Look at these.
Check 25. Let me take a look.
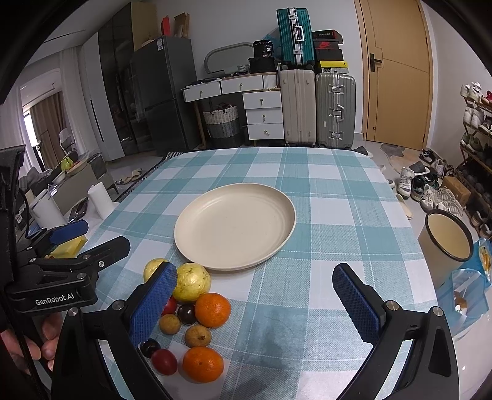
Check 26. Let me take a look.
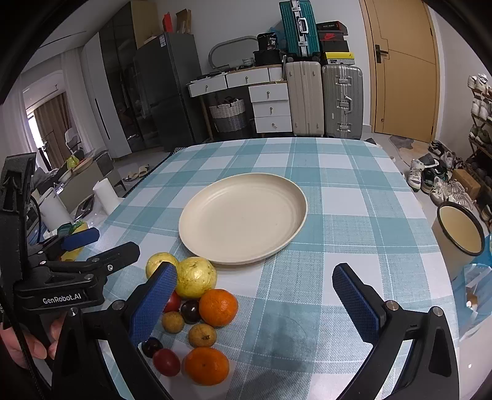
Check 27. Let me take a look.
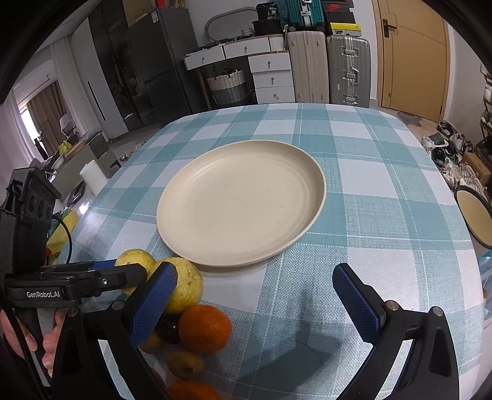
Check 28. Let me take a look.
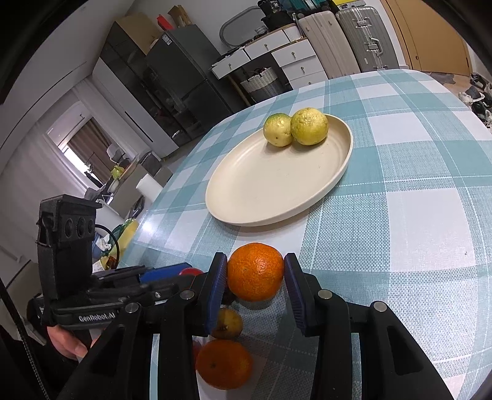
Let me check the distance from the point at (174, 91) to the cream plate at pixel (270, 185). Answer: 229.8 cm
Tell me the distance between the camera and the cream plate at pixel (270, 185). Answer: 22.3 cm
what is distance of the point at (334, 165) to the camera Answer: 18.5 cm
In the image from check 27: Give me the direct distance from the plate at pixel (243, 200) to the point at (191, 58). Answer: 180.7 cm
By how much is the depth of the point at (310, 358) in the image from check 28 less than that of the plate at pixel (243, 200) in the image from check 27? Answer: 12.8 cm
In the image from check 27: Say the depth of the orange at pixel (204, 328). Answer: 10.8 cm
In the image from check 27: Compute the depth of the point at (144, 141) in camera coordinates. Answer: 181.2 cm
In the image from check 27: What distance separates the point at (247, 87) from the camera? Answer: 149.9 cm
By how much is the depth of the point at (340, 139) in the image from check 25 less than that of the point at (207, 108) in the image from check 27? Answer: 35.0 cm
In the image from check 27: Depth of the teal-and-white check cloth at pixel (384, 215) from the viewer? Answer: 17.5 cm
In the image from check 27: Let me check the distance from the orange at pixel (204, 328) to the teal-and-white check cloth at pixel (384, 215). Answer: 20.5 cm
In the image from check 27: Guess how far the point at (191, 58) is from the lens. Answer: 121.6 cm
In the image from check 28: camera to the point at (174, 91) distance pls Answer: 174.6 cm
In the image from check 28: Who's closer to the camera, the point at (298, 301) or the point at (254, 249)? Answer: the point at (298, 301)
